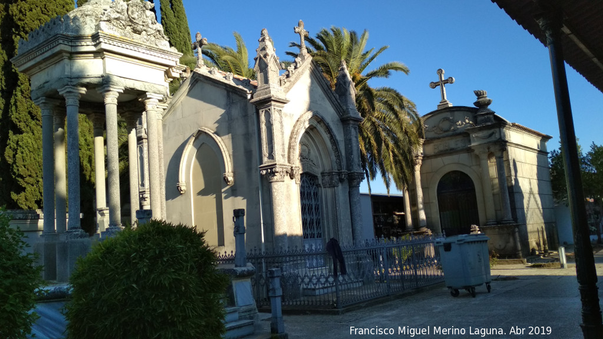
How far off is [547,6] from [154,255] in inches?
214

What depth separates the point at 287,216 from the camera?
45.5 feet

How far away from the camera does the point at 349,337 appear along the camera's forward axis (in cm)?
827

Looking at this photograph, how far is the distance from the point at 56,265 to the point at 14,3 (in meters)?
9.46

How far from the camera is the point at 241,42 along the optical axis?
25766mm

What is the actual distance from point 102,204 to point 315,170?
22.6 ft

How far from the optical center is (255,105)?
46.0 ft

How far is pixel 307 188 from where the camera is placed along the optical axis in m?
15.6

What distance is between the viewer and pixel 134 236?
561cm

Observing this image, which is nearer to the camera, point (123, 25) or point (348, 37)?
point (123, 25)

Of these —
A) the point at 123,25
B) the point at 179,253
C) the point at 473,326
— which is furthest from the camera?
the point at 123,25

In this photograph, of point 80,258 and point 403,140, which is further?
point 403,140

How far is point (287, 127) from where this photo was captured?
14383mm

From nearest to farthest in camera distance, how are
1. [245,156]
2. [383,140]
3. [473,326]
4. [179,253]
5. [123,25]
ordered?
1. [179,253]
2. [473,326]
3. [123,25]
4. [245,156]
5. [383,140]

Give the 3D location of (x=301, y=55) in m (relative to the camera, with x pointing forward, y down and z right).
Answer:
(15.73, -3.50, 0.01)

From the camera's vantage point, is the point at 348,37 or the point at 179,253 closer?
the point at 179,253

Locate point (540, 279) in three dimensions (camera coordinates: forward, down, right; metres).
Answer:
(14.41, 3.08, 6.71)

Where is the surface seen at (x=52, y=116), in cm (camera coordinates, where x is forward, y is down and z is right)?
(1021, -105, -495)

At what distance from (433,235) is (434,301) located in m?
5.26

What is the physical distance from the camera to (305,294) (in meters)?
12.9

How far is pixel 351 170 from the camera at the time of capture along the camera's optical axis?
16422 mm

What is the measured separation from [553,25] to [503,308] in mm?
5765

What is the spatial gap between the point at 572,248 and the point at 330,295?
18.4 meters
